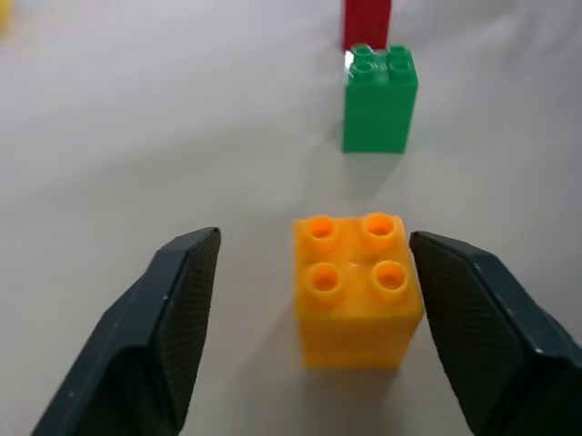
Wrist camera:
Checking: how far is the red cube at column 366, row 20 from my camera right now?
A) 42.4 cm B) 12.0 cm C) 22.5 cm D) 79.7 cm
C)
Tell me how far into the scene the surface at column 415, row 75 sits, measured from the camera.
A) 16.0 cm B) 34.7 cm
A)
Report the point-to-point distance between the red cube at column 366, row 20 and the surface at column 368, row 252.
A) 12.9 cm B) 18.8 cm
B)
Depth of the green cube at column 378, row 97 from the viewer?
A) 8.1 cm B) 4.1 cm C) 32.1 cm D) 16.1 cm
D)
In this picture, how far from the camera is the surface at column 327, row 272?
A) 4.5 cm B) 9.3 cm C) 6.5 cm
B)
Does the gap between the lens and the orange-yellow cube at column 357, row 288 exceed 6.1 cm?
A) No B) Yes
B)
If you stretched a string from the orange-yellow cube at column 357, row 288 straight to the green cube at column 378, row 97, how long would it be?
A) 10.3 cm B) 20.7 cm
A)
